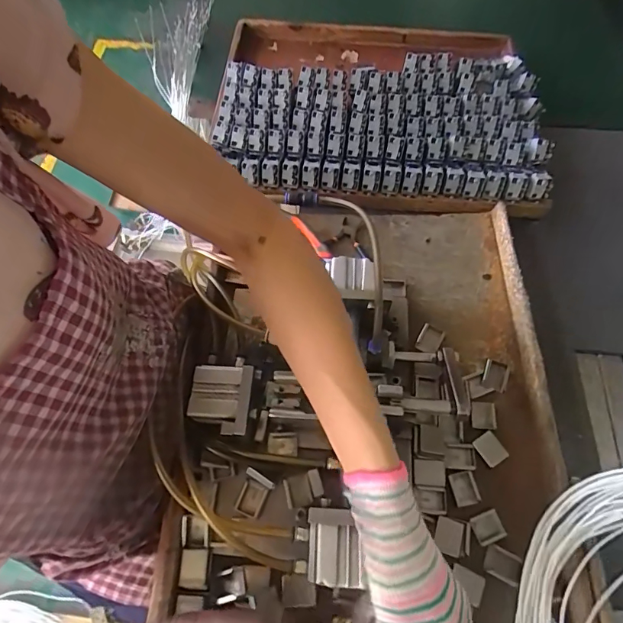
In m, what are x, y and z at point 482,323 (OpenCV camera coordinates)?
(0.213, 0.015, 0.533)

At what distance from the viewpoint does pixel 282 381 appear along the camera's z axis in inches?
17.33

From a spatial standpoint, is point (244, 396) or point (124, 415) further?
point (244, 396)

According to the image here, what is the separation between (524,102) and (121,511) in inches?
30.70

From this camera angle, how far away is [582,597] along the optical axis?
1.256 ft

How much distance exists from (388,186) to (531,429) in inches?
14.01

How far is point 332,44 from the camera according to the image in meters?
0.836

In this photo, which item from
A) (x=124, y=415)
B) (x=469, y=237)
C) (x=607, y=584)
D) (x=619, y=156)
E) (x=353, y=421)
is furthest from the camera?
(x=619, y=156)

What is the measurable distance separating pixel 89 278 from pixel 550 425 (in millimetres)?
460

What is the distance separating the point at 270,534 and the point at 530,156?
23.59 inches

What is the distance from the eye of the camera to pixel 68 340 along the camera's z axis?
25.8cm

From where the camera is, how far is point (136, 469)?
396mm

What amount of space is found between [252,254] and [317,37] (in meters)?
0.697

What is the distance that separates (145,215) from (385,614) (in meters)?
1.409

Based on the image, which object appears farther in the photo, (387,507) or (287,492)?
(287,492)

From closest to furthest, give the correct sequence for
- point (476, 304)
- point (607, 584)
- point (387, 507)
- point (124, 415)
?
1. point (387, 507)
2. point (124, 415)
3. point (607, 584)
4. point (476, 304)

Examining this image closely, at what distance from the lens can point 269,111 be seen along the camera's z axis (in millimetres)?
639

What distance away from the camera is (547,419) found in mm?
461

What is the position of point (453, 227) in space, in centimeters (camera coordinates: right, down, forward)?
(20.5, -12.1, 61.8)

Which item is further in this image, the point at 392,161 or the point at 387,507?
the point at 392,161

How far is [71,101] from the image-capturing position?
21.7 cm

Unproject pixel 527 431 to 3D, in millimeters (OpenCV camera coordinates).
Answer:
(237, 131, 466)

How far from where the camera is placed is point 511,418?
19.13 inches
